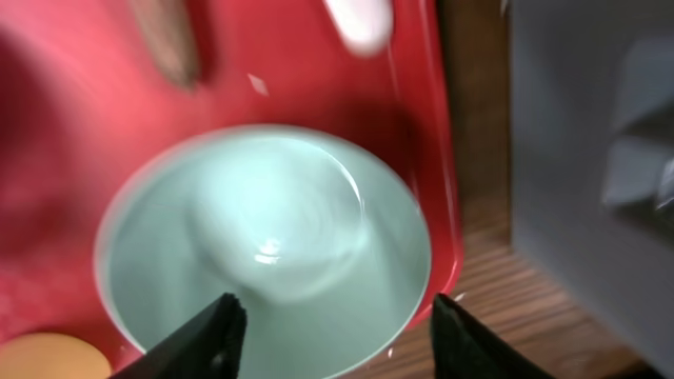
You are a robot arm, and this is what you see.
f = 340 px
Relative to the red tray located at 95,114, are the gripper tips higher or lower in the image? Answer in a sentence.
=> In the image, the gripper tips appear lower than the red tray located at 95,114.
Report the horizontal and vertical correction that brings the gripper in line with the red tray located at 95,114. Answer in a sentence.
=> The offset is 0.097 meters left and 0.040 meters up.
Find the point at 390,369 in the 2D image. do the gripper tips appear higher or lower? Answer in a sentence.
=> In the 2D image, the gripper tips appear higher than the point at 390,369.
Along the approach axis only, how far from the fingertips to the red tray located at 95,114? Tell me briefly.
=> About 0.065 meters along the axis.
